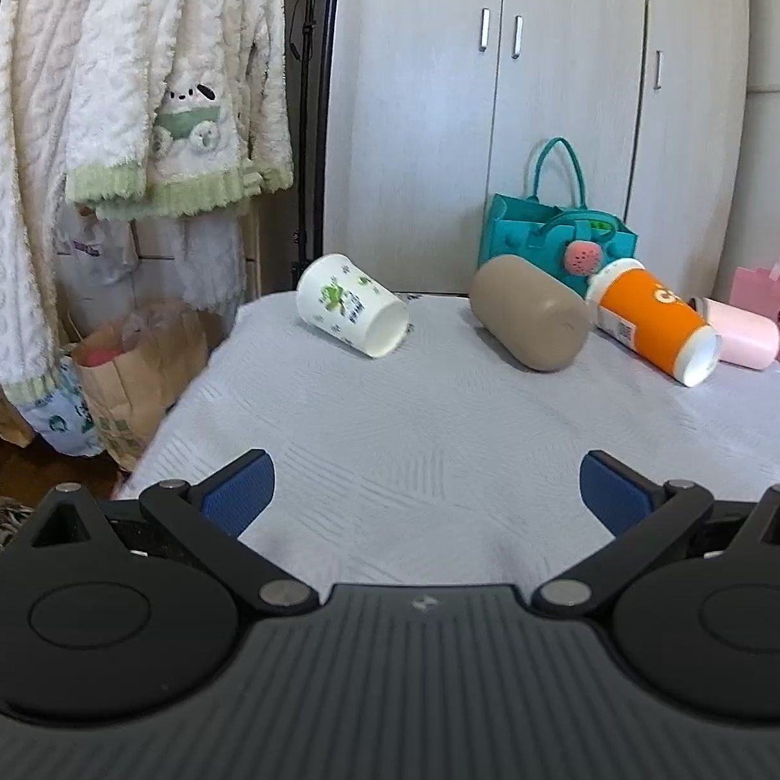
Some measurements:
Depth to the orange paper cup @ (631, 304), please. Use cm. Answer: 42.2
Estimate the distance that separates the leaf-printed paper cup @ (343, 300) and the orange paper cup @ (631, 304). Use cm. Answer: 26.5
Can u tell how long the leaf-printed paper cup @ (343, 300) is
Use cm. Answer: 9.9
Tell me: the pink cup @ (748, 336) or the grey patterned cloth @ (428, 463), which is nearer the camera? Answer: grey patterned cloth
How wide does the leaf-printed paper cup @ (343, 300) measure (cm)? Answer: 5.6
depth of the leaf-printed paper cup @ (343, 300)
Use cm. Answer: 37.2
